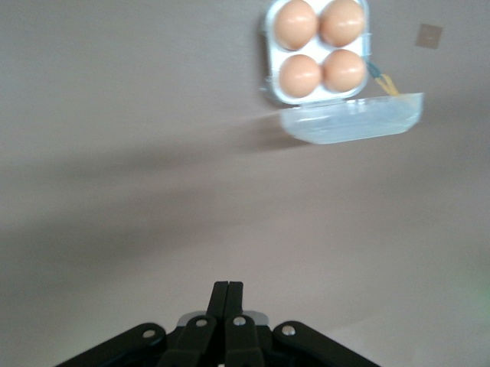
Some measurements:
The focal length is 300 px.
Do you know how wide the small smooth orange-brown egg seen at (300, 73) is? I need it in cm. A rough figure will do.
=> Around 4 cm.
